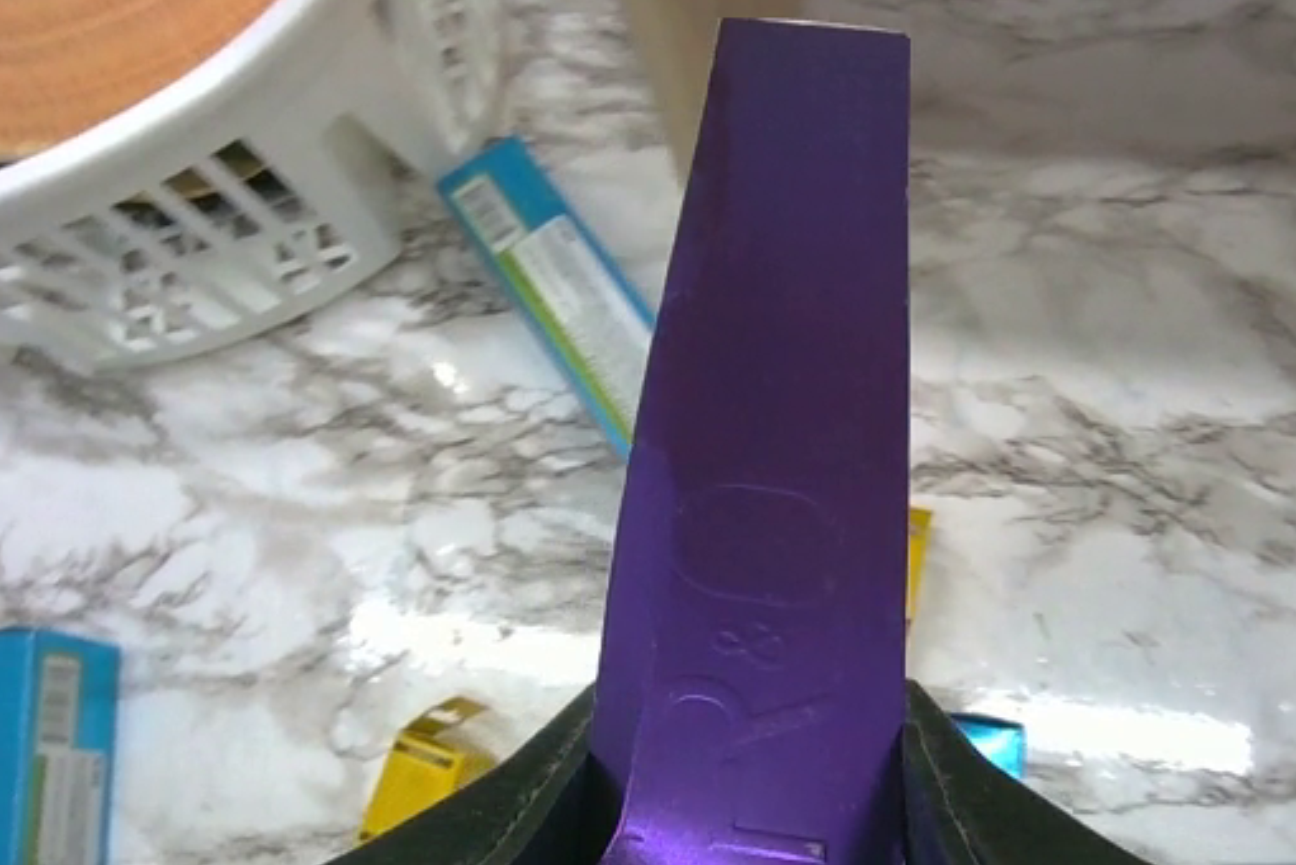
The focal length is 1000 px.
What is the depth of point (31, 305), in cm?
43.1
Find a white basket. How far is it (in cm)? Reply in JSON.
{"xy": [105, 267], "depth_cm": 41.3}
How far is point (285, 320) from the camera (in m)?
0.497
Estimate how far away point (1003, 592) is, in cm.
43.7
